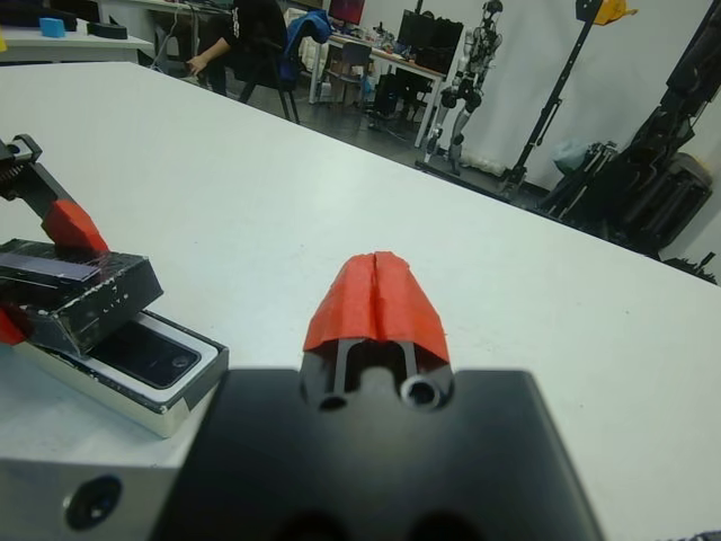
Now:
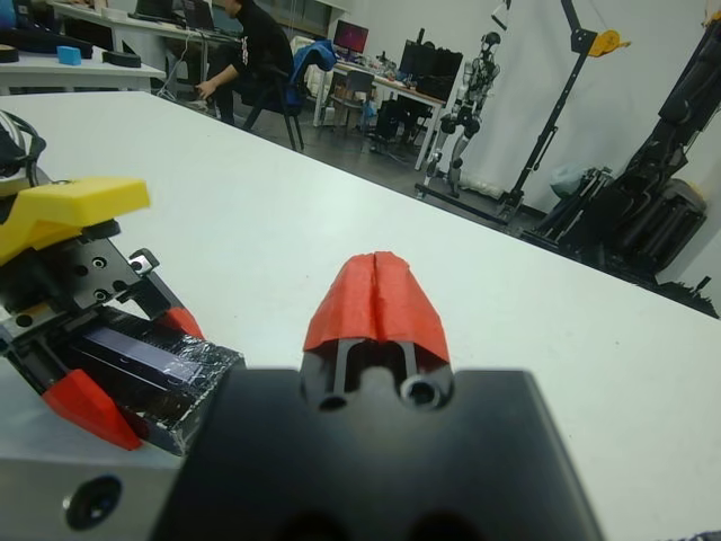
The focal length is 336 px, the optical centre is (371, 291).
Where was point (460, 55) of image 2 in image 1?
[460, 25]
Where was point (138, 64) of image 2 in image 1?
[124, 36]
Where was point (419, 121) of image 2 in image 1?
[419, 96]
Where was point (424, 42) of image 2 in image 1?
[422, 11]
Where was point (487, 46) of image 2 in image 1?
[488, 15]
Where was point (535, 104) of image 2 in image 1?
[539, 76]
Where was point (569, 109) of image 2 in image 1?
[573, 81]
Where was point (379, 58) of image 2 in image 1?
[376, 29]
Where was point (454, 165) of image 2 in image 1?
[455, 141]
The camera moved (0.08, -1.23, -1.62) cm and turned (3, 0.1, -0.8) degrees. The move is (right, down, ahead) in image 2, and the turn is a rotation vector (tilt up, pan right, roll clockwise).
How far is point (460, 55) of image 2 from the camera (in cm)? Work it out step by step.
Same point in image 1: (460, 25)
Lens distortion: small
Corrected for the turn = (460, 25) rotated by (-3, -0.1, 0.8) degrees = (459, 54)
Parallax in x = 459 - 460 = -1 px, too small to triangulate
Depth by eye: about 280.8 cm
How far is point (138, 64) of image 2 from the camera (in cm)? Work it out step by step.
Same point in image 1: (124, 36)
Lens distortion: too large to triangulate
Depth by eye: about 94.8 cm
